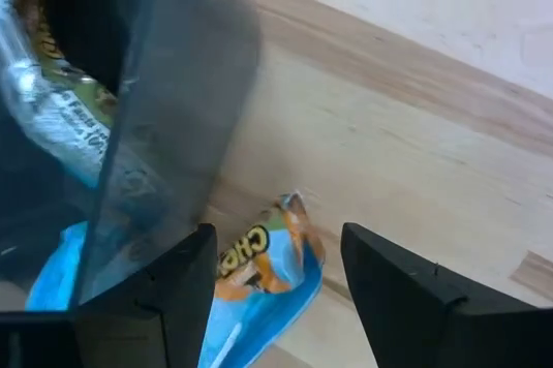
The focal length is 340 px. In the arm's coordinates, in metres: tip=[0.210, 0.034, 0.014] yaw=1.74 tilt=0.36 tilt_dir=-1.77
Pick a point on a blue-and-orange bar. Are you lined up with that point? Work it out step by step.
Blue-and-orange bar: pixel (262, 271)
Where the gripper would land: (290, 236)
Error right in the image ≈ -0.008 m
Error up in the image ≈ -0.012 m
Image right, in the arm's axes = (cos(yaw), sin(yaw)) = (cos(1.74), sin(1.74)) = (-0.168, 0.986)
Image up, in the arm's axes = (-sin(yaw), cos(yaw)) = (-0.986, -0.168)
Move = error right × image right + error up × image up = -0.008 × (-0.168, 0.986) + (-0.012) × (-0.986, -0.168) = (0.013, -0.006) m
Goal = tip + move = (0.210, 0.034) + (0.013, -0.006) = (0.223, 0.028) m
Length of the move = √(0.013² + (-0.006)²) = 0.014 m
Lined up (within 0.02 m)? 0.014 < 0.02, so yes
